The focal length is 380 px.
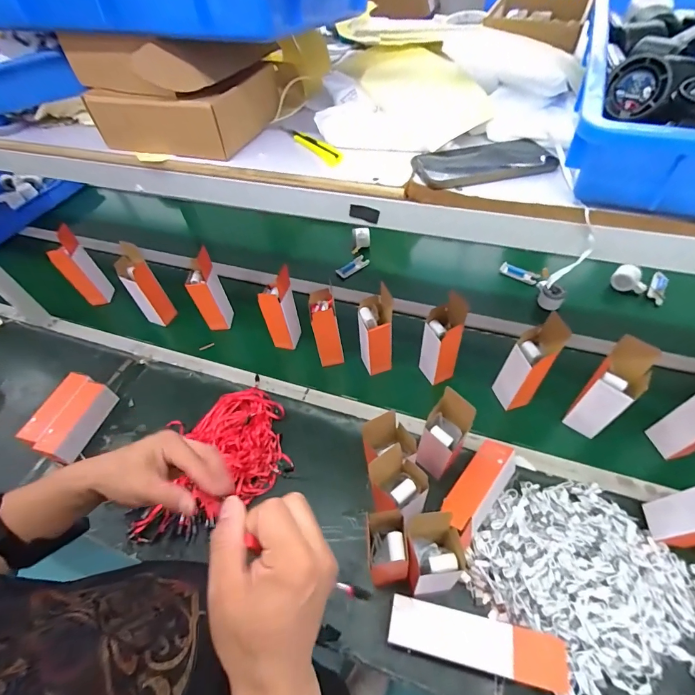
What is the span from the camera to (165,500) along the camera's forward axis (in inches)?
15.44

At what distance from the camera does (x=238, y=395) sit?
891mm

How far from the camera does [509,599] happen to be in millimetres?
618

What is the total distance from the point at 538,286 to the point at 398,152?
2.421 ft

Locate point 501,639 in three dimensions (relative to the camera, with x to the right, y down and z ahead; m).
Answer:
(0.226, 0.429, 0.559)

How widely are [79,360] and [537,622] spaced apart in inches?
45.89

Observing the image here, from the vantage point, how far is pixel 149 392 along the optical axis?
0.95 m

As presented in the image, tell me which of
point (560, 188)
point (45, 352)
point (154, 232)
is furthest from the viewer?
point (154, 232)

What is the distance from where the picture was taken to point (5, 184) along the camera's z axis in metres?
1.56

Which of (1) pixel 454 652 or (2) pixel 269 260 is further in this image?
(2) pixel 269 260

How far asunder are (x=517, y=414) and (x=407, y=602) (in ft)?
1.70

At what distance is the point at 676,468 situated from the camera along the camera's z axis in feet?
2.55

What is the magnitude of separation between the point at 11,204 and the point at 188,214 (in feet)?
2.23

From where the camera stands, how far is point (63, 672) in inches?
9.15

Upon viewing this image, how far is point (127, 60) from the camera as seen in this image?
47.5 cm

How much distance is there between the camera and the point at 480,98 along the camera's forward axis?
1.613 feet

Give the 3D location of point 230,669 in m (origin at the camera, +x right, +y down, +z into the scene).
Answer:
(-0.074, 0.206, 0.243)

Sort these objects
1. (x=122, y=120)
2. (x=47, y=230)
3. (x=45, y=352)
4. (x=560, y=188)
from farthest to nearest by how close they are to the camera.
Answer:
1. (x=47, y=230)
2. (x=45, y=352)
3. (x=122, y=120)
4. (x=560, y=188)

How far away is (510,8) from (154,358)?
3.575 feet

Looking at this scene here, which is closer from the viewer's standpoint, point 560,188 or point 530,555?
point 560,188

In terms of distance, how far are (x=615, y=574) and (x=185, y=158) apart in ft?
2.97

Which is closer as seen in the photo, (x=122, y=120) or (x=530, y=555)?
(x=122, y=120)

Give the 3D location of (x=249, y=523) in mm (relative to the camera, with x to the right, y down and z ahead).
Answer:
(-70, 125, 271)
